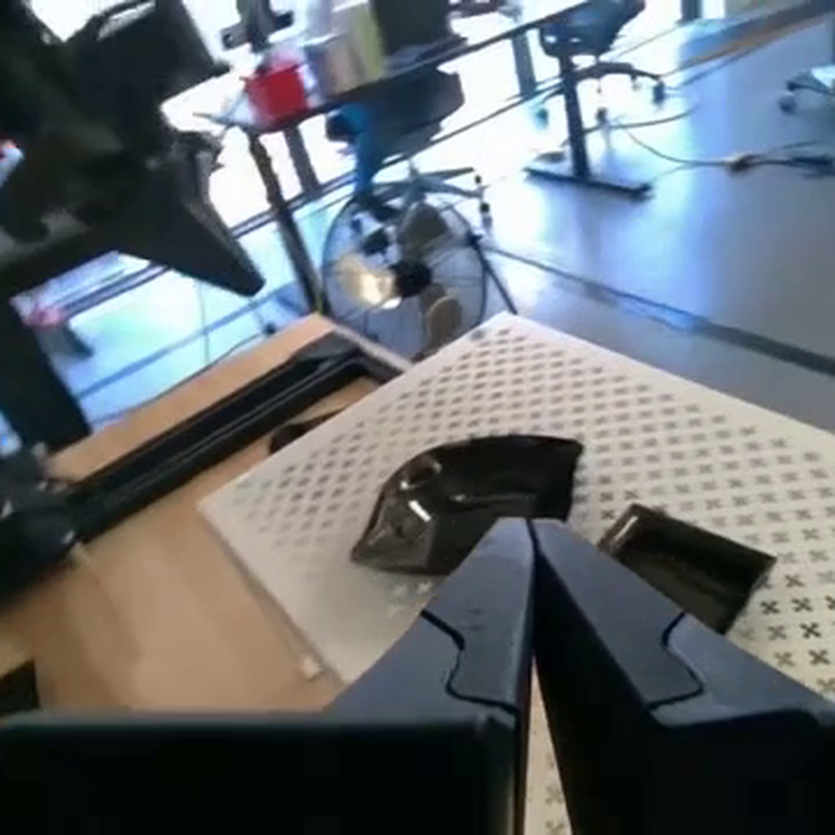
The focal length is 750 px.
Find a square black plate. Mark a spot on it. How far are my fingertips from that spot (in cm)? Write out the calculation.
Where the fingertips would meet: pixel (539, 544), depth ≈ 10.9 cm
Square black plate: pixel (696, 567), depth ≈ 28.9 cm
Forward = object depth - fingertip depth = 28.9 - 10.9 = 18.0 cm
Right of the fingertips ≈ 7.8 cm
Down from the fingertips ≈ 4.0 cm
Total distance = sqrt(forward^2 + right^2 + down^2) = sqrt(18.0^2 + 7.8^2 + 4.0^2) = 20.0 cm
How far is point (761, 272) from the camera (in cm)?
244.2
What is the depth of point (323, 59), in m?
2.245
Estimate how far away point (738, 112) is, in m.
3.646
